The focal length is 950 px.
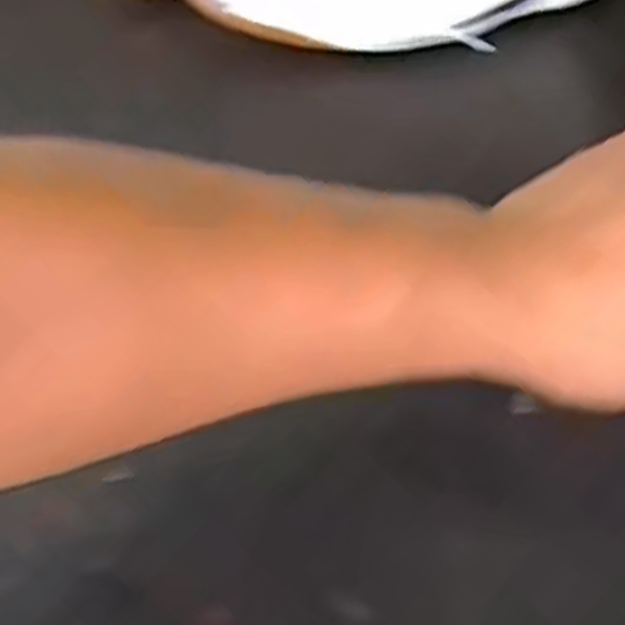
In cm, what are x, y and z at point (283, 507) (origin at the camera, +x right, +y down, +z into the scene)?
(-1.1, 7.2, 35.1)

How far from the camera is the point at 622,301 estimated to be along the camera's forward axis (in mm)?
278

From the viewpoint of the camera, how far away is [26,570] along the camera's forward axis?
0.331 metres

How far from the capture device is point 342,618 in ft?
1.071

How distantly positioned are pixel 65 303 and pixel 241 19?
31.3 cm

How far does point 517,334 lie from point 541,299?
1.2 cm

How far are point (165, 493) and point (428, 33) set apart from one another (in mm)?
271

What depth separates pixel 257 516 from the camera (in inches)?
13.73

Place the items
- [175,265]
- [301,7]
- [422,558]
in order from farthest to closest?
1. [301,7]
2. [422,558]
3. [175,265]

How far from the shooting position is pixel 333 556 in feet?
1.119

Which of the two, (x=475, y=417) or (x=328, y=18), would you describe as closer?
(x=475, y=417)

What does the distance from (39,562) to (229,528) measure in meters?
0.066

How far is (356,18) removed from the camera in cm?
47.1

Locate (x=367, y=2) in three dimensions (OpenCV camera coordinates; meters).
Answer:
(0.027, -0.155, 0.470)

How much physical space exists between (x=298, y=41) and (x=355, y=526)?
25.1 cm

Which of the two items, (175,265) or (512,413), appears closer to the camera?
(175,265)

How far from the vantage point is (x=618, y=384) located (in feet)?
0.948

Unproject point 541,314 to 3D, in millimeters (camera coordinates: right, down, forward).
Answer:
(67, 1, 275)

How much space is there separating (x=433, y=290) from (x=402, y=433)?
0.403ft

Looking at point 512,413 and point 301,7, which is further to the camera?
point 301,7

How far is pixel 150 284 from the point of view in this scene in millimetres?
205

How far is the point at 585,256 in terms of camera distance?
0.277m

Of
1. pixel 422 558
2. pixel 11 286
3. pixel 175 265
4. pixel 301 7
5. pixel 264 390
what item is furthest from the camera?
pixel 301 7
